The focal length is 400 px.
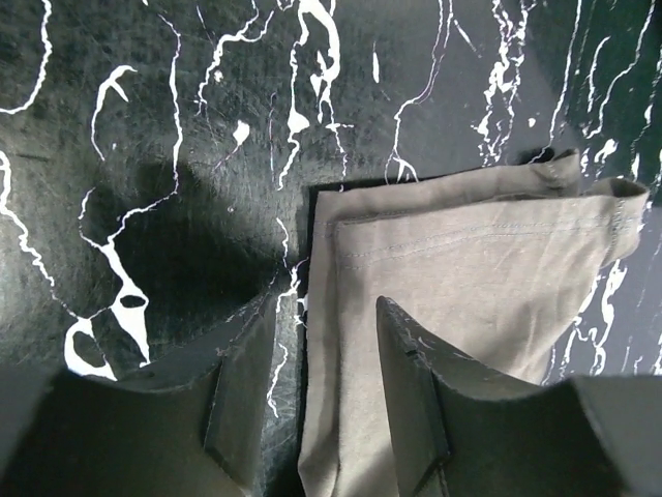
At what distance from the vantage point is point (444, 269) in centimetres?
18.5

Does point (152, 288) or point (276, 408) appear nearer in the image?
point (152, 288)

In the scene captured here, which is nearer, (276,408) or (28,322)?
(28,322)

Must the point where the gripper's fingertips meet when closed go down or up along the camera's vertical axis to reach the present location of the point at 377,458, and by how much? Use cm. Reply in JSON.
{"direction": "down", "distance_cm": 8.1}

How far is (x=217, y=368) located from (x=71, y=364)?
2.95 inches

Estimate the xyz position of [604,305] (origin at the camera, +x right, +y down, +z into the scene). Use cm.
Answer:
(20.7, 4.1, 30.3)

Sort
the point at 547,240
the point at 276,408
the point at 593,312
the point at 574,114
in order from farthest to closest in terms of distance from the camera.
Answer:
the point at 593,312 → the point at 574,114 → the point at 547,240 → the point at 276,408

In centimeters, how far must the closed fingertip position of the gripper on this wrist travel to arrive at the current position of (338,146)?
6.0

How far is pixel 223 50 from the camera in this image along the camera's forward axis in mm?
125

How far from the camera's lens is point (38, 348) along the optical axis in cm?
11.9

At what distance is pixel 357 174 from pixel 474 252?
0.070 metres

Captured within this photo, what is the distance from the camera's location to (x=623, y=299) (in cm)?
31.7

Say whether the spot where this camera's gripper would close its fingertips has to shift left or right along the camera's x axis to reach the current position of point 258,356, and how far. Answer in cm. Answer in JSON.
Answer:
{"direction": "left", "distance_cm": 1.9}

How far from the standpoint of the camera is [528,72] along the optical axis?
0.197m

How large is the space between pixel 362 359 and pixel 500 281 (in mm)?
82

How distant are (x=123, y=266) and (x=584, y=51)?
0.248 meters

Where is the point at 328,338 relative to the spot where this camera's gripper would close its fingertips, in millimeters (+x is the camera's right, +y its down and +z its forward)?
(0, 17, 22)

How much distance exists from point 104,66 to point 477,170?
0.158 meters

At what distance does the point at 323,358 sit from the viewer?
0.173m

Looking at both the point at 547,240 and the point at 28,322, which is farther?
the point at 547,240

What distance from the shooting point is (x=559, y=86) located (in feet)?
0.694

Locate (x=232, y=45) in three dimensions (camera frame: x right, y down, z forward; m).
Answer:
(-0.032, -0.065, 0.126)

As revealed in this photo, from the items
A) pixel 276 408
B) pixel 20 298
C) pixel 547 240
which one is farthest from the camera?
pixel 547 240

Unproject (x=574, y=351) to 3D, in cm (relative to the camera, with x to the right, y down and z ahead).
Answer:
(17.9, 7.3, 29.6)

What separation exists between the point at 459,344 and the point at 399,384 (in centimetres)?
11.2

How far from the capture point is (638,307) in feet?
1.103

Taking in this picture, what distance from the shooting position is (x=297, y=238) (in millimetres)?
155
